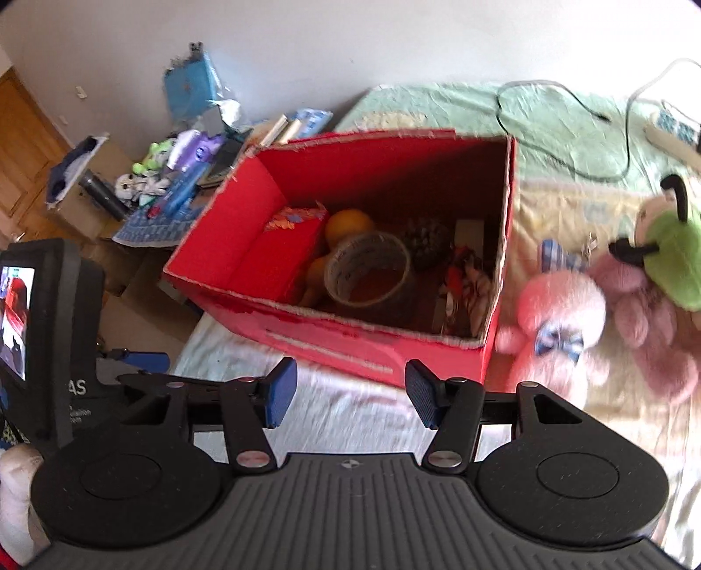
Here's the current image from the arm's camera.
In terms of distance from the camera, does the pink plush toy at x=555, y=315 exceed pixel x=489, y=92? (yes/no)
no

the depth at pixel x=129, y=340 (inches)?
60.9 in

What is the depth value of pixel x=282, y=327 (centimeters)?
24.6 cm

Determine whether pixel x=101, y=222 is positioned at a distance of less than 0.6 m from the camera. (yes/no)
no

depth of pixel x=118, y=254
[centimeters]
103.0 cm

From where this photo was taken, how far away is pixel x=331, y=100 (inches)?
28.8 in

